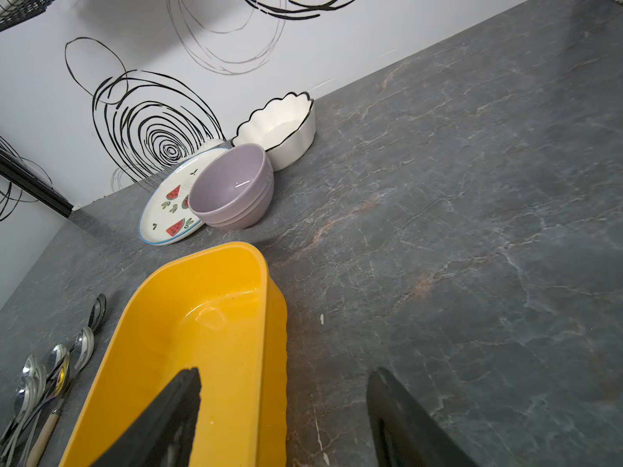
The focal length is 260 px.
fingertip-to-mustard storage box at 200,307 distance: 0.228 m
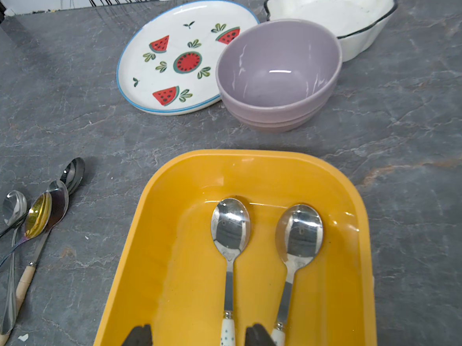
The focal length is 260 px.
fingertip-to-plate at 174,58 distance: 0.366 m
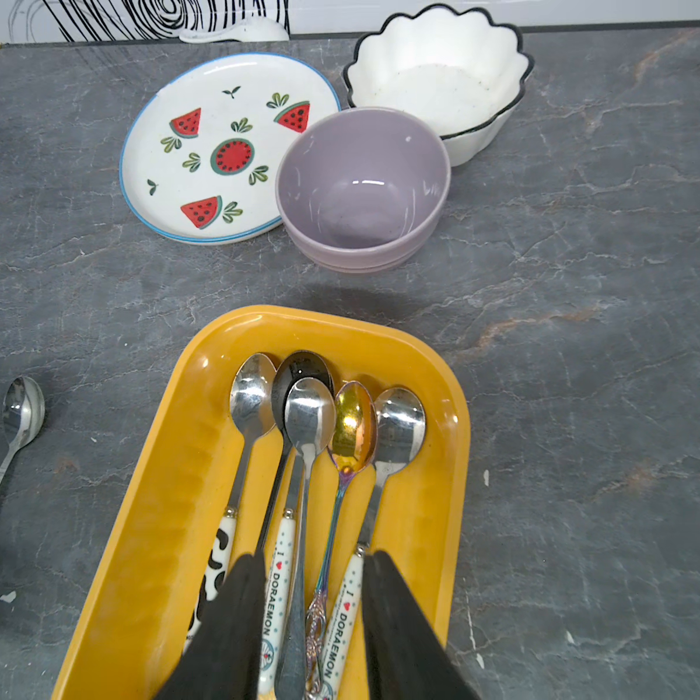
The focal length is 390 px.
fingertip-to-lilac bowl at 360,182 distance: 0.269 m
